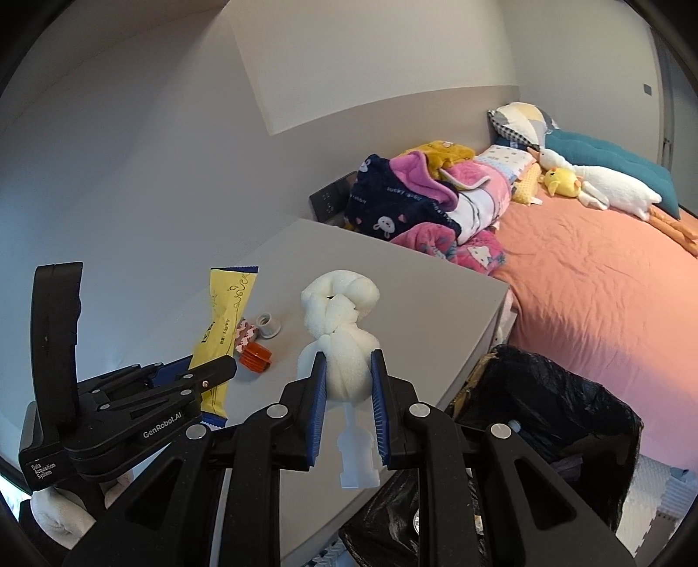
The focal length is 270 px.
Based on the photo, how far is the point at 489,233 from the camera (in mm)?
712

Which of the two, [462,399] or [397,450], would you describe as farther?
[462,399]

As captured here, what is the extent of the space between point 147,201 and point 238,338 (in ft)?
1.058

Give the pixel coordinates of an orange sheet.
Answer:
(589,271)

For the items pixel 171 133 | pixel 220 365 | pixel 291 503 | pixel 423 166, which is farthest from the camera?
pixel 423 166

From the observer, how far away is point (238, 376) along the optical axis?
33.5 centimetres

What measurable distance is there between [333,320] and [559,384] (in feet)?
1.303

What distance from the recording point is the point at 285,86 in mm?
459

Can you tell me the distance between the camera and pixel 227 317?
0.210 meters

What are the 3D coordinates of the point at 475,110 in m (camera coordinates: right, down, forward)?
(0.683, -0.997, 1.090)

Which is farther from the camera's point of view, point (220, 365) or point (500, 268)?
point (500, 268)

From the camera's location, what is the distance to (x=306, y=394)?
0.285 ft

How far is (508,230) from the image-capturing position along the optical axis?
2.755 feet

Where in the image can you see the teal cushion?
(611,153)

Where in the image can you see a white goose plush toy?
(611, 183)

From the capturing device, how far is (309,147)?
57.6cm

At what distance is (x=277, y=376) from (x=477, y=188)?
0.755 metres

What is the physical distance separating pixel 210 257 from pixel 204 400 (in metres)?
0.425

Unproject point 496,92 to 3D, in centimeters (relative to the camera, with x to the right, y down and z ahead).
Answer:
(99.7, -136.8, 123.0)

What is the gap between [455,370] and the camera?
27.1 cm
